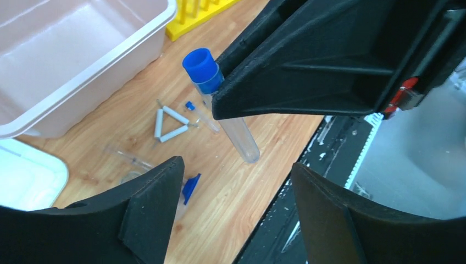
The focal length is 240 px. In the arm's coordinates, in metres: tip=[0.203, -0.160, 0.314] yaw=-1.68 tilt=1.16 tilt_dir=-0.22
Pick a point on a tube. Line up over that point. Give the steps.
Tube: pixel (199, 64)
Going straight down, the gripper lands at: (195, 187)
Gap right in the image: about -0.031 m
Gap up in the image: about 0.028 m
Image right, in the arm's axes = (cos(yaw), sin(yaw)) = (cos(-1.68), sin(-1.68)) = (-0.109, -0.994)
Image up, in the arm's axes = (-sin(yaw), cos(yaw)) = (0.994, -0.109)
Move = gap right * image right + gap up * image up = -0.031 * (-0.109, -0.994) + 0.028 * (0.994, -0.109) = (0.031, 0.028) m
New position = tip + move = (0.203, -0.160) + (0.031, 0.028) = (0.234, -0.132) m
Distance to move = sqrt(0.031^2 + 0.028^2) = 0.042 m
Lined up already (within 0.02 m)? 0.042 >= 0.02, so no
